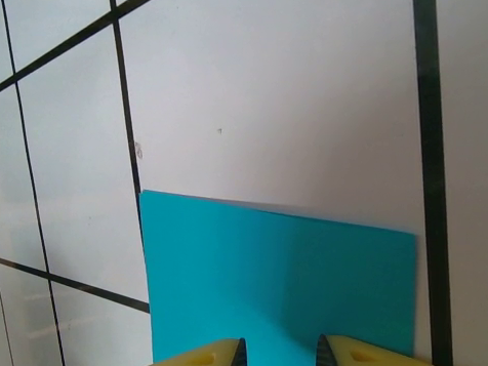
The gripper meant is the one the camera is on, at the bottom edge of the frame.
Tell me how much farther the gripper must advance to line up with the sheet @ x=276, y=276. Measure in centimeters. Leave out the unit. 1.5
